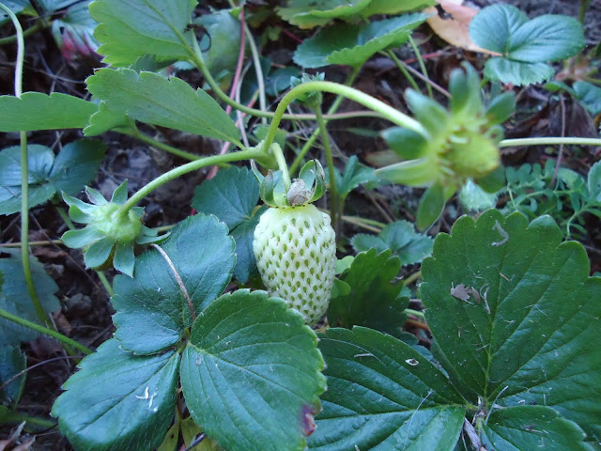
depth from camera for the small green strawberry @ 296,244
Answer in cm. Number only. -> 16.5
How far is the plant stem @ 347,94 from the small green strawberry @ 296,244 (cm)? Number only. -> 3.7
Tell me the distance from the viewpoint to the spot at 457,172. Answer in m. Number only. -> 0.136
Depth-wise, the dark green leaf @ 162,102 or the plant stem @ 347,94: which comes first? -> plant stem
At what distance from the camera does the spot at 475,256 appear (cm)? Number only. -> 16.5
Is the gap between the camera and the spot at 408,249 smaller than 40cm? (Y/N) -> Y
